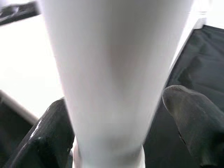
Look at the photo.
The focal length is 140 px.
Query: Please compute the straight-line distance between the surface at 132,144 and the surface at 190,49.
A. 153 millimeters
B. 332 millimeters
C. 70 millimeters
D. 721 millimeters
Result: B.
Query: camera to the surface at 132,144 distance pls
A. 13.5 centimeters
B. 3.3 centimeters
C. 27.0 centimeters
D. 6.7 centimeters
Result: D.
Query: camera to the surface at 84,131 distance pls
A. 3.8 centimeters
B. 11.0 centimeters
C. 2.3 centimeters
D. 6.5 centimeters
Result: D.
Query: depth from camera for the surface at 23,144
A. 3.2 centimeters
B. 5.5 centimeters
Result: B.
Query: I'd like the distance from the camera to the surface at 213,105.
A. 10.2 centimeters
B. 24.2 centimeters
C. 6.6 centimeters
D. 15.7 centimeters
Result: C.
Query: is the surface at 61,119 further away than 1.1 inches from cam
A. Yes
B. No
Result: A.
